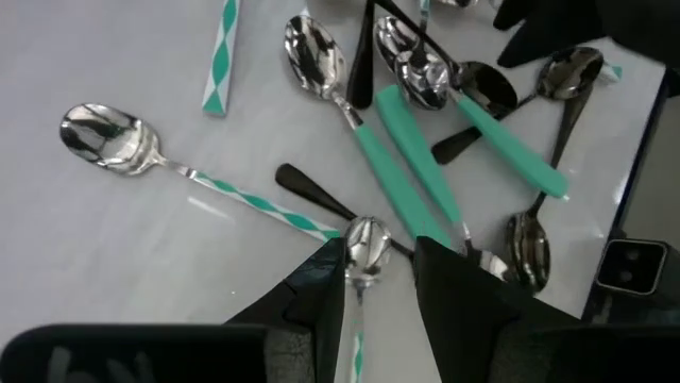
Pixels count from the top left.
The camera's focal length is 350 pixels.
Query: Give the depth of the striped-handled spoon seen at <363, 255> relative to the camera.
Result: approx. 22.9 cm
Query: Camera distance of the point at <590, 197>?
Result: approx. 29.3 cm
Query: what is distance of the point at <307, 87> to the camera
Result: approx. 24.2 cm
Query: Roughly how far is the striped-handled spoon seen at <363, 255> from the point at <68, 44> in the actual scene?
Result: approx. 22.9 cm
